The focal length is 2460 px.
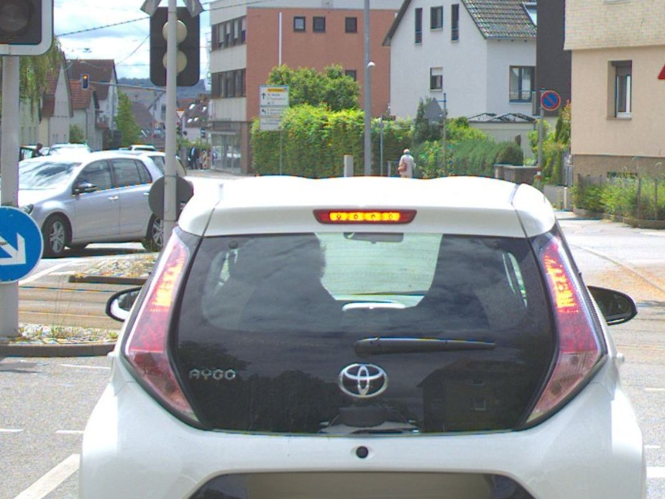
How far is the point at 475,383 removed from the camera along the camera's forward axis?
6781 mm

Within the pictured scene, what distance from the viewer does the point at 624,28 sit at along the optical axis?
2291 inches

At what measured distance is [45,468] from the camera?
12.3m

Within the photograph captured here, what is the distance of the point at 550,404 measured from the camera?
6.95 metres

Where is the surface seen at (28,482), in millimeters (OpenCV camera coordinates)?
(-1435, 1092, 11755)

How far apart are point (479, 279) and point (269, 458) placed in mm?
766

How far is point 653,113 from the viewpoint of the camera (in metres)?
57.2

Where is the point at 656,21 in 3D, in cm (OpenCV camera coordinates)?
(752, -524, 5685)

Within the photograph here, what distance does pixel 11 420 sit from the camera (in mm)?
14410

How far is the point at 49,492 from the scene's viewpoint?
1130cm

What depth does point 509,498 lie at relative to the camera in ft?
22.0

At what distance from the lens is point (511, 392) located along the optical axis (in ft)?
22.1

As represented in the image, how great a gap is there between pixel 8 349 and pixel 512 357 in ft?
40.0

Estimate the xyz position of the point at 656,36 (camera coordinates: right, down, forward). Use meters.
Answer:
(7.51, -4.92, 56.78)
